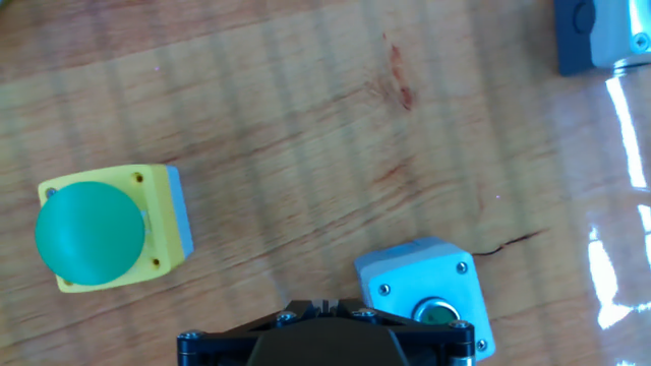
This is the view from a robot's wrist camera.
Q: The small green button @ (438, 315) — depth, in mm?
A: 290 mm
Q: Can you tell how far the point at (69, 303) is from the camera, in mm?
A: 352 mm
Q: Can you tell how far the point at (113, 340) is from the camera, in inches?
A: 14.0 in
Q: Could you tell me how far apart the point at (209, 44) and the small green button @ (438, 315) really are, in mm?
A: 256 mm
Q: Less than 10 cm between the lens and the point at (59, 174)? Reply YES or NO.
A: NO
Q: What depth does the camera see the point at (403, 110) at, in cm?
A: 36.5 cm
